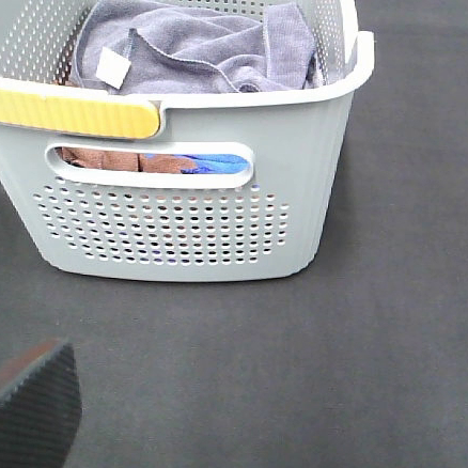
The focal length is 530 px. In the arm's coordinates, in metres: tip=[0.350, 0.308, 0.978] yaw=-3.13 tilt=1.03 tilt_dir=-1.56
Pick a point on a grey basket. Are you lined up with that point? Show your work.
Grey basket: pixel (190, 229)
Where the gripper would land if lowered straight down: below the image
Error right in the image: about -0.057 m
Error up in the image: about 0.175 m
Image right, in the arm's axes = (cos(yaw), sin(yaw)) = (cos(-3.13), sin(-3.13)) = (-1.000, -0.012)
Image up, in the arm's axes = (-sin(yaw), cos(yaw)) = (0.012, -1.000)
Move = error right * image right + error up * image up = -0.057 * (-1.000, -0.012) + 0.175 * (0.012, -1.000) = (0.059, -0.174) m
Target = tip + move = (0.350, 0.308) + (0.059, -0.174) = (0.409, 0.134) m
Length of the move = sqrt(0.059^2 + (-0.174)^2) = 0.184 m
Lined up (within 0.02 m)? 0.184 >= 0.02, so no
